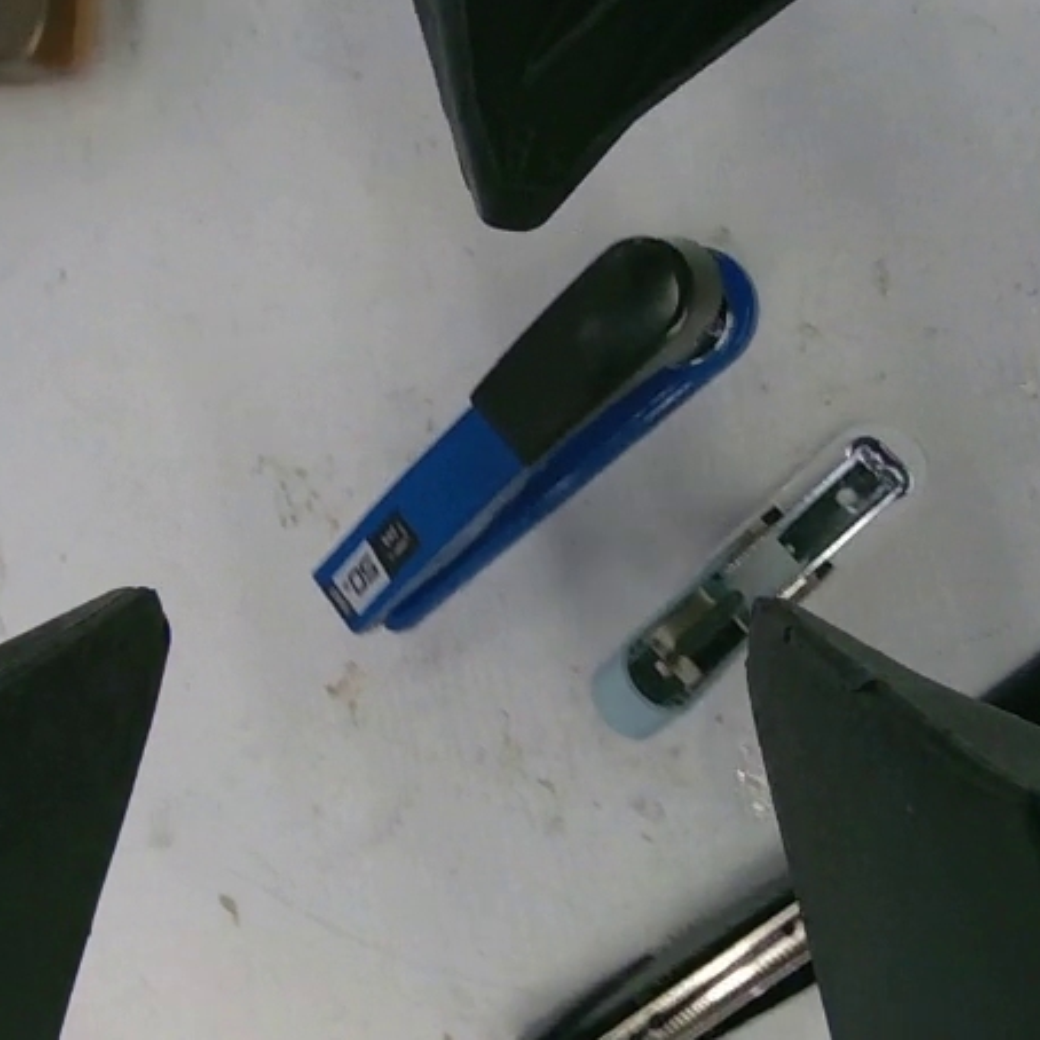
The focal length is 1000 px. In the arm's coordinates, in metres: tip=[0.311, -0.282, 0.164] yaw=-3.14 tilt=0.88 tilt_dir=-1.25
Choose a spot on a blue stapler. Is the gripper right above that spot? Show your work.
Blue stapler: at (644, 328)
Where the gripper would land: (658, 529)
Offset right in the image ≈ 0.008 m
Offset up in the image ≈ 0.052 m
Image right, in the arm's axes = (cos(yaw), sin(yaw)) = (cos(-3.14), sin(-3.14)) = (-1.000, -0.002)
Image up, in the arm's axes = (-sin(yaw), cos(yaw)) = (0.002, -1.000)
Move = offset right × image right + offset up × image up = 0.008 × (-1.000, -0.002) + 0.052 × (0.002, -1.000) = (-0.008, -0.052) m
New position = tip + move = (0.311, -0.282) + (-0.008, -0.052) = (0.303, -0.334) m
Distance to move = √((-0.008)² + (-0.052)²) = 0.053 m
Lined up (within 0.02 m)? 0.053 ≥ 0.02, so no
